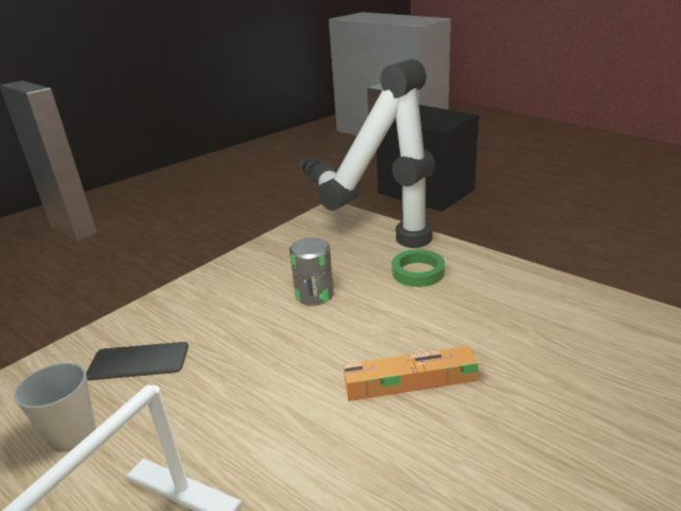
I'm wondering how far the can near (312, 270) is from the phone near (137, 361). [centimeters] Roughly is fine. Write numbers in words.
thirty-two centimetres
As seen in the photo, which lies farther from the camera: the can near (312, 270) or the cup near (63, 414)?
the can
how about pixel (110, 303), is it farther than 400 centimetres from the camera
no
How far is pixel (660, 227) from me, looking through this camera, in centimeters? Roughly is fine. Write numbers in words.
two hundred fifty-one centimetres
Need to know if pixel (79, 410) is further from the camera than pixel (418, 274).
no
